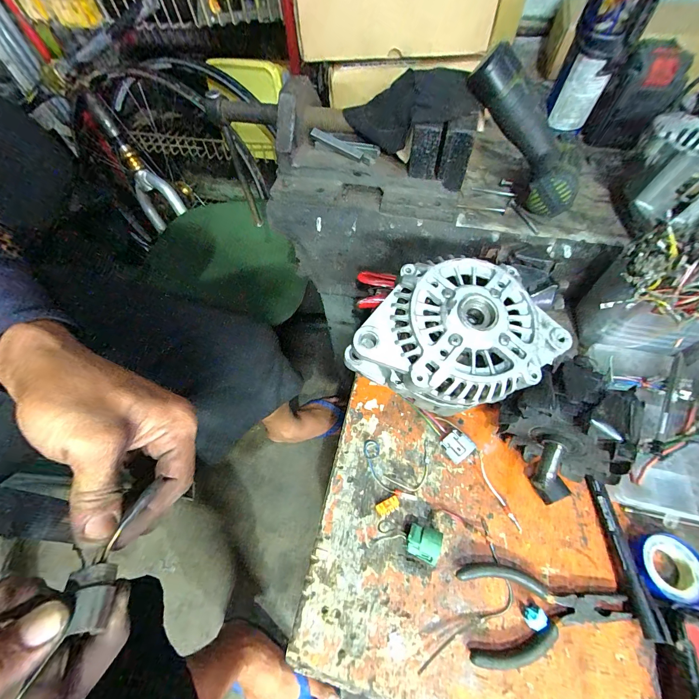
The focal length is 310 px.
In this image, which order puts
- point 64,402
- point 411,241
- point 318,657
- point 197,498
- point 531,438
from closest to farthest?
point 64,402, point 318,657, point 531,438, point 411,241, point 197,498

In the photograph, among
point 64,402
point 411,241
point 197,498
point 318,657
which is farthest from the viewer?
point 197,498

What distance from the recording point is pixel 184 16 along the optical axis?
0.631m

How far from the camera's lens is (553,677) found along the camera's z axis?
0.243m

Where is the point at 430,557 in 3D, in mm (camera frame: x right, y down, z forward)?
(69, 179, 269)

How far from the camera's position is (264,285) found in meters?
0.886

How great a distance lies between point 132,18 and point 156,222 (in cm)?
43.4

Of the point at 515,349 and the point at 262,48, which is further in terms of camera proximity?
the point at 262,48

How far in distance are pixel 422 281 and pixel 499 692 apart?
0.325 metres

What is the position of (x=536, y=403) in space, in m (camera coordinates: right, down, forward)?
(0.162, 0.046, 0.271)

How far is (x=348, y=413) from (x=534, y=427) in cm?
18.4

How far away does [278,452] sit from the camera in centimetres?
82.6

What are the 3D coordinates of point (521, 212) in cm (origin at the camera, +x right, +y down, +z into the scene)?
(21.9, -17.4, 39.9)

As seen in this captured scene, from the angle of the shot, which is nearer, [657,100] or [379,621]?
[379,621]

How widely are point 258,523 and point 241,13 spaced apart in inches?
41.83

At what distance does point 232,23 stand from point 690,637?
1.061 meters

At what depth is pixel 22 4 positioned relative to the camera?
676mm

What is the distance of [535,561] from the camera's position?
11.08 inches

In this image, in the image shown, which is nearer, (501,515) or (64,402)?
(64,402)

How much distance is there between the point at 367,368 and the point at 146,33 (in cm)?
90.0

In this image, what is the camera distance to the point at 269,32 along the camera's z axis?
2.049 ft

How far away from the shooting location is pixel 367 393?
1.209 ft

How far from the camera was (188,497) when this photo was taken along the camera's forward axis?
30.37 inches
